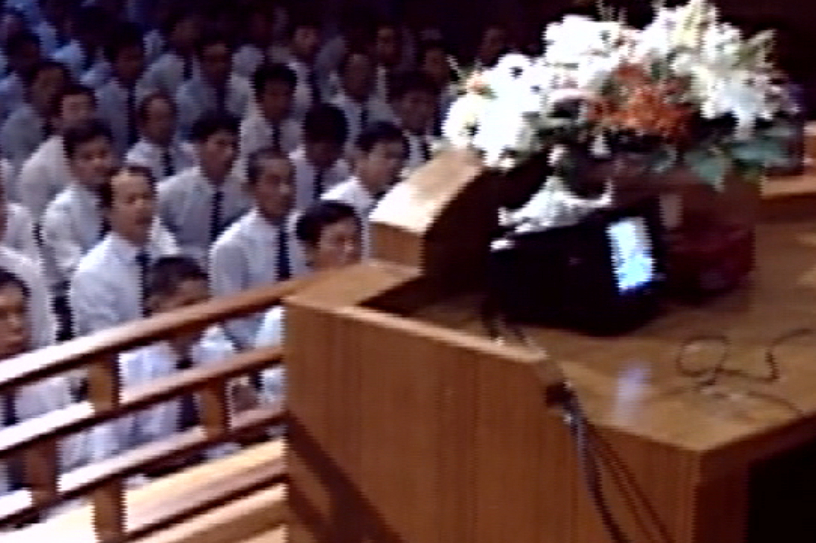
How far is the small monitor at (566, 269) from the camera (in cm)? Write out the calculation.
Edge pixels: (487, 270), (664, 270)
True span: about 32.1 cm
Apparent span = 664 - 487 = 177 px
Focal length: about 2060 px
Depth = focal length * true span / apparent span = 2060 * 32.1 / 177 = 373.6 cm
